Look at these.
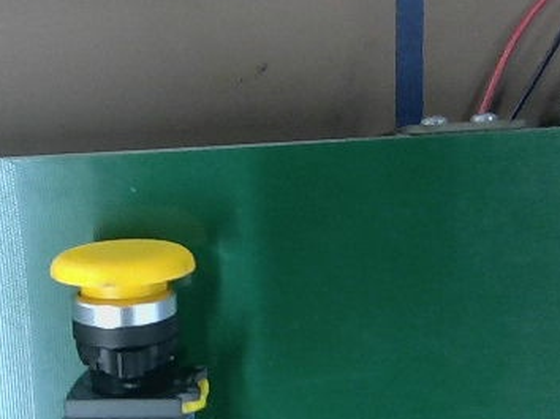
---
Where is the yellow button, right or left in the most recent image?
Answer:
left
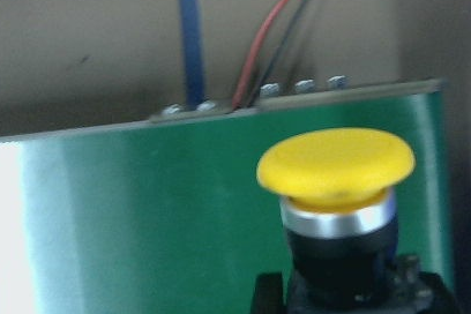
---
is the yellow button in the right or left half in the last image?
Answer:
right
